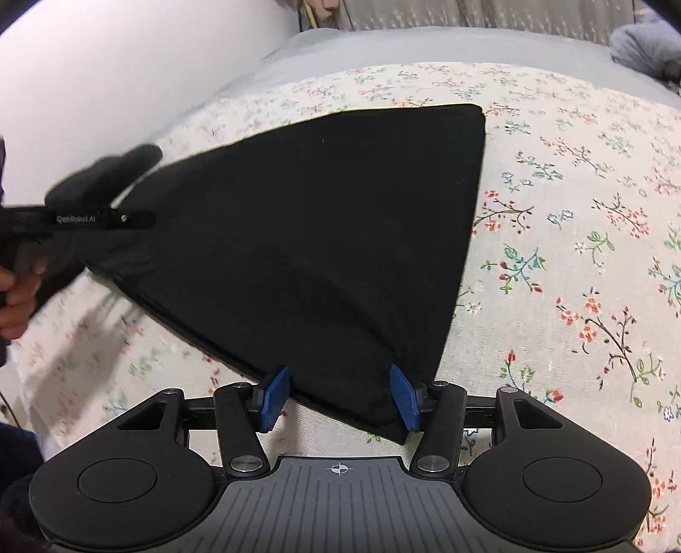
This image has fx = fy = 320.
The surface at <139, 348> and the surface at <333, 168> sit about 216 mm from each other.
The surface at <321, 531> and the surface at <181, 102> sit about 2047 mm from each other.
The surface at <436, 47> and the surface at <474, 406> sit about 881 mm from each other.
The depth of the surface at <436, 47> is 616 mm.
